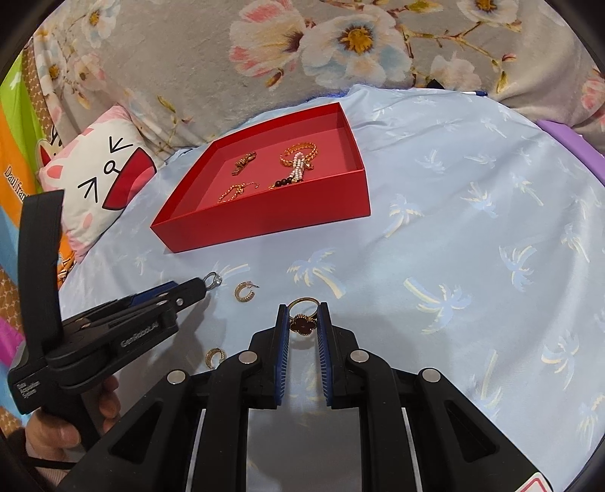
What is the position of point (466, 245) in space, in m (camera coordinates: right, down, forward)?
(0.131, -0.007, 0.156)

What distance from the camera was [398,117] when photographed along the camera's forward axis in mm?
309

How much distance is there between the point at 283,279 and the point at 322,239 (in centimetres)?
5.0

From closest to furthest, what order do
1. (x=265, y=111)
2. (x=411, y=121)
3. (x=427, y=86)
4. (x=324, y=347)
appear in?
(x=324, y=347)
(x=411, y=121)
(x=427, y=86)
(x=265, y=111)

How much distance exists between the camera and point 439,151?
0.245 m

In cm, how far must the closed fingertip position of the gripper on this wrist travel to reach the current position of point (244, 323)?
6.6

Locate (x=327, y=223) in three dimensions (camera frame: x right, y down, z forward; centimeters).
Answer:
(2.2, -2.9, 21.8)

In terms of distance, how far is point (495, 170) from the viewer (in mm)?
196

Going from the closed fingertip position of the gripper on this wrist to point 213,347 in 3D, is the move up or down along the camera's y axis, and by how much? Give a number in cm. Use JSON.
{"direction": "down", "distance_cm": 3.7}

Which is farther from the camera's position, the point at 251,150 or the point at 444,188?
the point at 251,150

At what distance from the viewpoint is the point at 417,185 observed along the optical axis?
0.721 ft

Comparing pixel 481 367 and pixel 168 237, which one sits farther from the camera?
pixel 168 237

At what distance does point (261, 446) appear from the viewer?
0.349 ft

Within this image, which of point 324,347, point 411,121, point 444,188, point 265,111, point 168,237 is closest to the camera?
point 324,347

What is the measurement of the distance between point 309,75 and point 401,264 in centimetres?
45.3

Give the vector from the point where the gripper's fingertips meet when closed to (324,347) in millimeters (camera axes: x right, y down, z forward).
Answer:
(7, 0, -43)

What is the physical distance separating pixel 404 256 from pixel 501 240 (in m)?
0.094

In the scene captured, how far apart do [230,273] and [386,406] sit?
0.186m

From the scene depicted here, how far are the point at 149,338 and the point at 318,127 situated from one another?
0.384 m

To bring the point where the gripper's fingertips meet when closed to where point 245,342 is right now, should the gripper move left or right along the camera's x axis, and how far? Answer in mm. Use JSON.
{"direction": "left", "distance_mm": 44}

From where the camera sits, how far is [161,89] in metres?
0.396

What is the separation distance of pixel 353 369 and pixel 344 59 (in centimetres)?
51.7

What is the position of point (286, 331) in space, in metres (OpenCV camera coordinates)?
(-0.008, 0.034, 0.099)

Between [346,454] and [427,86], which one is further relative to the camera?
[427,86]

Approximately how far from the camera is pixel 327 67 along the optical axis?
370mm

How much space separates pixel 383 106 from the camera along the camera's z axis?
13.05 inches

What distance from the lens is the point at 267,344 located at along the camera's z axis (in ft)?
0.288
